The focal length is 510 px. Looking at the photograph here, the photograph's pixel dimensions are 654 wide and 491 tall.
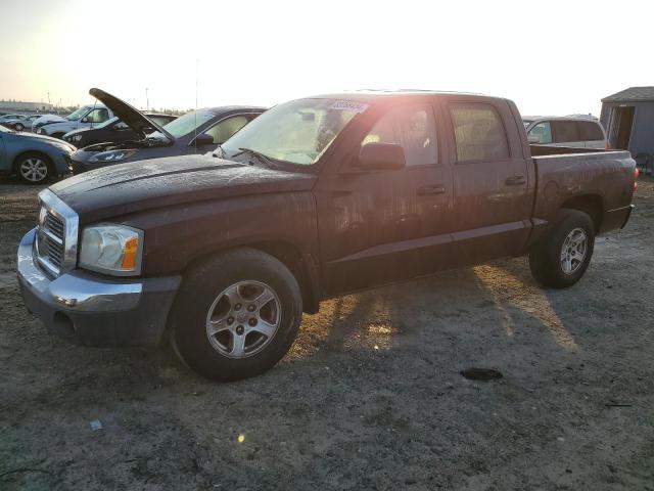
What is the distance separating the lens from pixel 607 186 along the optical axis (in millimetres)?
5293

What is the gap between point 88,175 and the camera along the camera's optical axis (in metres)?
3.62

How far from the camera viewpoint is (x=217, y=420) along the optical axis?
2.87 m

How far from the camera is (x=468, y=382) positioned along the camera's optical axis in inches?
133

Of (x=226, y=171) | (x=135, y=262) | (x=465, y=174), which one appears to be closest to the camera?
(x=135, y=262)

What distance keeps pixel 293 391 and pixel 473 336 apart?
65.8 inches

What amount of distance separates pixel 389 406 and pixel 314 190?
143 cm

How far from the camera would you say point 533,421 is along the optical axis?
2951mm

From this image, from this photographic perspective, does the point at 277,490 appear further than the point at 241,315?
No

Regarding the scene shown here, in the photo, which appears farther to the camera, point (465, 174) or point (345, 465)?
point (465, 174)

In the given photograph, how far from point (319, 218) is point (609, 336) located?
8.68 feet

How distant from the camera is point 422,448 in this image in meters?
2.68

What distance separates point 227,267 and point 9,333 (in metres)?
2.01

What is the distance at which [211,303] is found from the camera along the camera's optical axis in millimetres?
2988

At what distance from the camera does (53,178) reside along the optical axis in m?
11.6

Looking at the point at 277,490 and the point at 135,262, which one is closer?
the point at 277,490

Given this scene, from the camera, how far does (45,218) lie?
3.29m

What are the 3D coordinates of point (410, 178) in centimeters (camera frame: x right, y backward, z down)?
(62, -382, -50)

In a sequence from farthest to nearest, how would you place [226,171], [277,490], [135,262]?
1. [226,171]
2. [135,262]
3. [277,490]

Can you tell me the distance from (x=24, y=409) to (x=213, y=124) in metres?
5.80

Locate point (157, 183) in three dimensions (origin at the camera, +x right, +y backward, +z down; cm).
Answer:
(-104, -314, -38)

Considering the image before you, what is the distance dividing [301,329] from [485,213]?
1830mm

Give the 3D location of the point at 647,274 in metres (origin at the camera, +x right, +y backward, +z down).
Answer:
(3.66, -5.86, 0.33)
